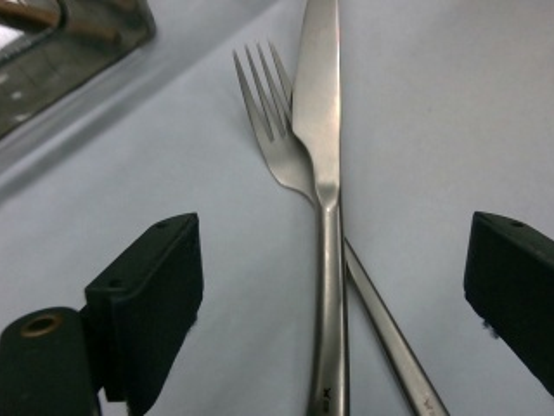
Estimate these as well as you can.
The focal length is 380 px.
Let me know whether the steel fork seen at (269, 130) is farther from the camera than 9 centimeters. yes
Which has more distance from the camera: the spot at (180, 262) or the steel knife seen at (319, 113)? steel knife seen at (319, 113)
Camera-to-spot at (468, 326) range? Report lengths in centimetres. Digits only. 14.7
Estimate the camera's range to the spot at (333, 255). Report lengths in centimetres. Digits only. 15.0
